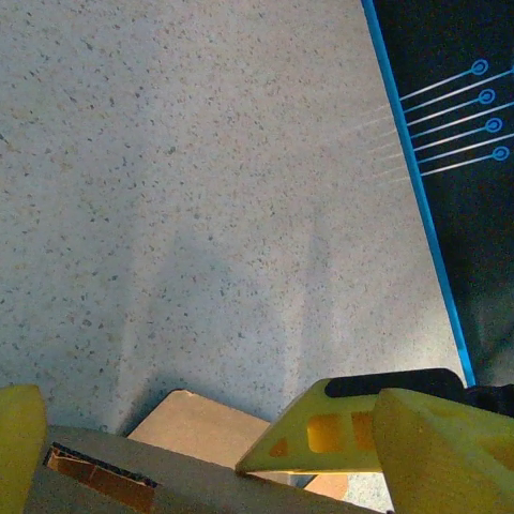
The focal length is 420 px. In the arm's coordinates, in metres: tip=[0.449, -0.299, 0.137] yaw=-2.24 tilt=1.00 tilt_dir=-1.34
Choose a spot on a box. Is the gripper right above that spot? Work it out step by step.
Box: at (181, 423)
Going straight down, the gripper lands at: (12, 385)
Error right in the picture ~ 0.093 m
Error up in the picture ~ -0.023 m
Picture right, in the arm's axes = (cos(yaw), sin(yaw)) = (cos(-2.24), sin(-2.24)) = (-0.620, -0.784)
Picture up, in the arm's axes = (-sin(yaw), cos(yaw)) = (0.784, -0.620)
Move = error right * picture right + error up * picture up = 0.093 * (-0.620, -0.784) + (-0.023) * (0.784, -0.620) = (-0.076, -0.059) m
New position = tip + move = (0.449, -0.299) + (-0.076, -0.059) = (0.373, -0.358) m
Distance to move = sqrt((-0.076)**2 + (-0.059)**2) = 0.096 m
Lined up (within 0.02 m)? 0.096 >= 0.02, so no
